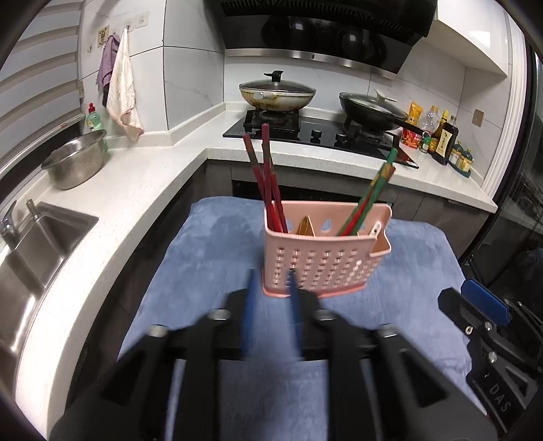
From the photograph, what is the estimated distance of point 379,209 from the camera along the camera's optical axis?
0.939ft

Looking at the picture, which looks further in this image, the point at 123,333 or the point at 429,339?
the point at 123,333

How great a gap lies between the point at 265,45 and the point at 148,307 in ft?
3.648

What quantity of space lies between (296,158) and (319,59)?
2.138 ft

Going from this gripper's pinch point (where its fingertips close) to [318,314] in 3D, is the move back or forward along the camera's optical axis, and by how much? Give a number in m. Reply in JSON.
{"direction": "back", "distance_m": 0.054}

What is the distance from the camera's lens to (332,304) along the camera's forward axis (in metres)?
0.315

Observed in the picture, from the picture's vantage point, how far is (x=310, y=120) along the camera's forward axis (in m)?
0.958

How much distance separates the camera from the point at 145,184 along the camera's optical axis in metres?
0.441

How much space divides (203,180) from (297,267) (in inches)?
20.59

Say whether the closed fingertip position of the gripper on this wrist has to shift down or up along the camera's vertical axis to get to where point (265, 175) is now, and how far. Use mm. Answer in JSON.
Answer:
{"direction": "up", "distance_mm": 85}

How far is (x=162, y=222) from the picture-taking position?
1.455 ft

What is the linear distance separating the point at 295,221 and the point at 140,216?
300mm

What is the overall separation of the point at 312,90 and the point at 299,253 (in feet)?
2.515

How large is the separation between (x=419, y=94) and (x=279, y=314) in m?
1.318

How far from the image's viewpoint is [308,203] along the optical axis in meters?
0.276

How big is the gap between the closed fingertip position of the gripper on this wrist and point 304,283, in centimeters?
18.2

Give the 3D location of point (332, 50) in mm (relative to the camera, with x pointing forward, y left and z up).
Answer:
(720, -285, 810)

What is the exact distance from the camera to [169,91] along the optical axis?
1.738 feet

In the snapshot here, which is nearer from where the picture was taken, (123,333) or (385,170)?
(385,170)

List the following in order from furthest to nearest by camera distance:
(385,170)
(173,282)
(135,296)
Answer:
(135,296)
(173,282)
(385,170)

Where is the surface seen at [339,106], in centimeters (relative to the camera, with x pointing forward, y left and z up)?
(98.2, -36.7, 62.6)

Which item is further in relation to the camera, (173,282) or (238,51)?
(238,51)

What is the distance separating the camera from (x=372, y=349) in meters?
0.063

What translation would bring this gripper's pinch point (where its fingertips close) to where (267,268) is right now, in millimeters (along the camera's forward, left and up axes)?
(153, 6, -32)

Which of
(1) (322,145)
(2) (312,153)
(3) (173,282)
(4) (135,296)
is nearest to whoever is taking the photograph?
(3) (173,282)

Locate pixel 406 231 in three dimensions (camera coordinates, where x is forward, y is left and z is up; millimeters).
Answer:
(457, -345, -29)

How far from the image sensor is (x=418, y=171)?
0.644m
